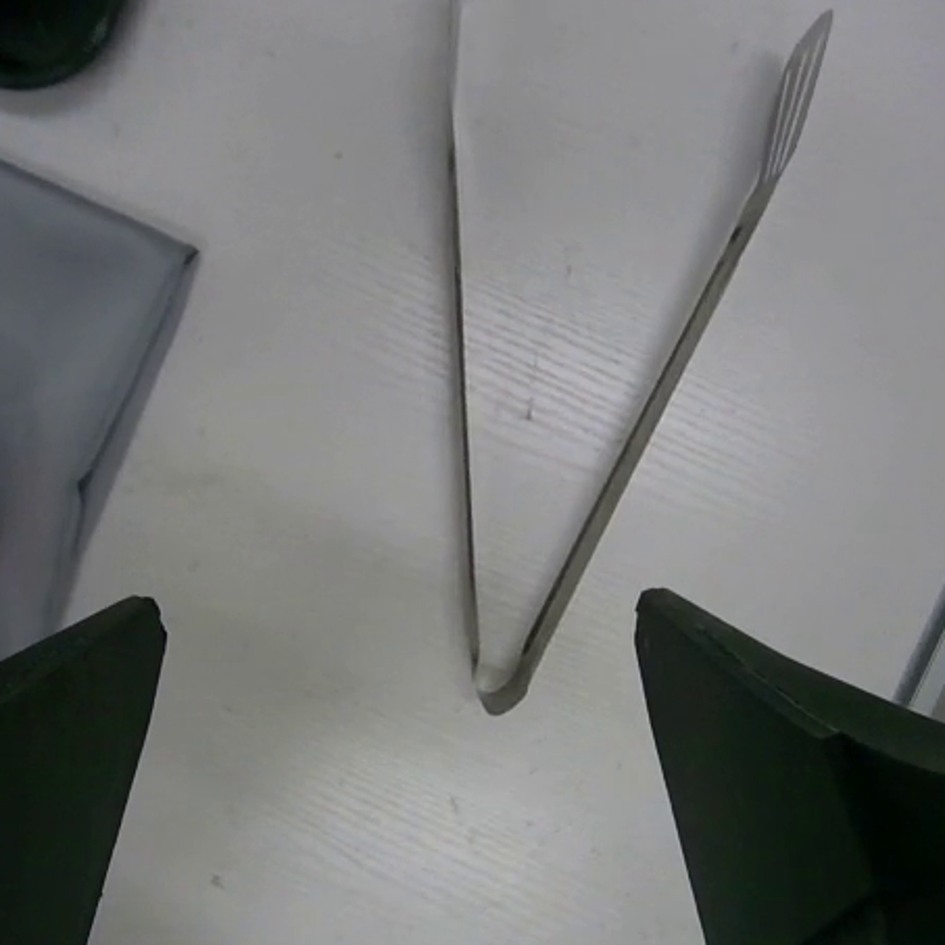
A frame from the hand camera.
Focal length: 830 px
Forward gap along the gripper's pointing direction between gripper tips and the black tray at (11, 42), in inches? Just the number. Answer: 10.1
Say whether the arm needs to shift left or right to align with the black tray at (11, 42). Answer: left
